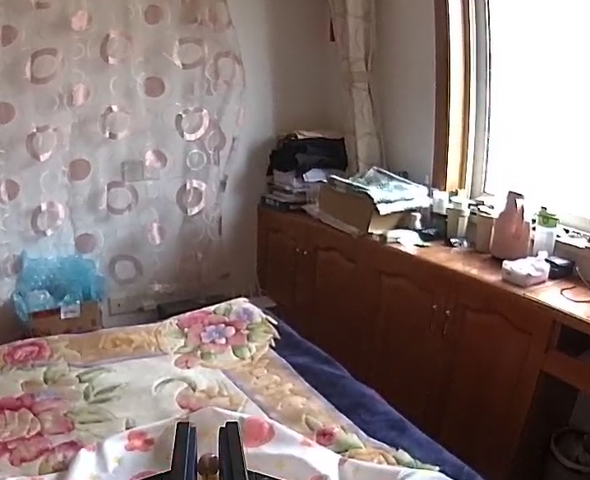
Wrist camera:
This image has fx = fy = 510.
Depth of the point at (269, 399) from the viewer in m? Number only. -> 1.18
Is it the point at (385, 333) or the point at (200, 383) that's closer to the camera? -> point at (200, 383)
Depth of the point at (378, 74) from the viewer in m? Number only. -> 2.25
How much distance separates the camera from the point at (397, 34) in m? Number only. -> 2.13
